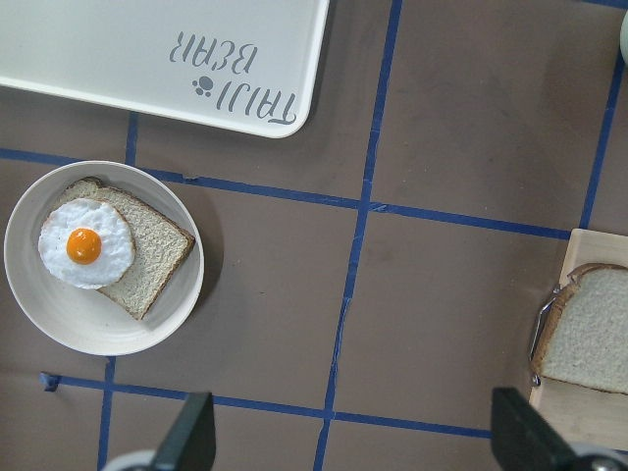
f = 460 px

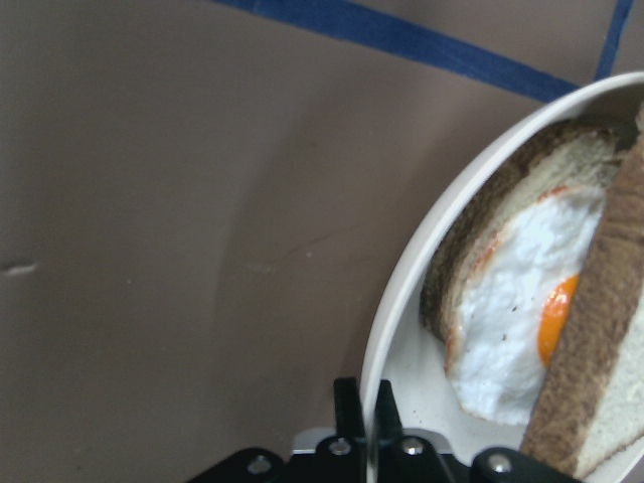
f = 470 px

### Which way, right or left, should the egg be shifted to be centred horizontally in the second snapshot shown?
Left

